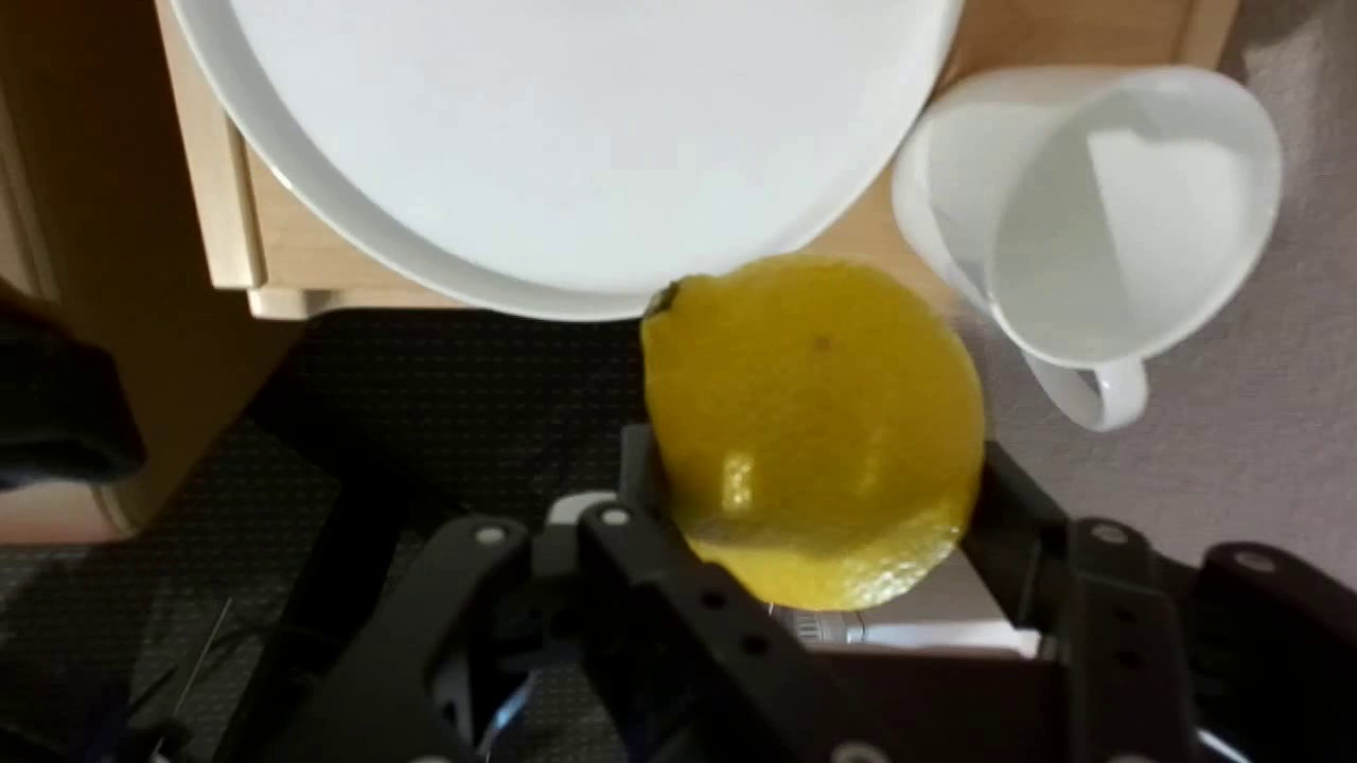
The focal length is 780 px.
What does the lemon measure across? approx. 2.4 inches
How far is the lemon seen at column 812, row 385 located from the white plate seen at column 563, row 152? approx. 7.1 inches
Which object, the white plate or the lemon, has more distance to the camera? the white plate
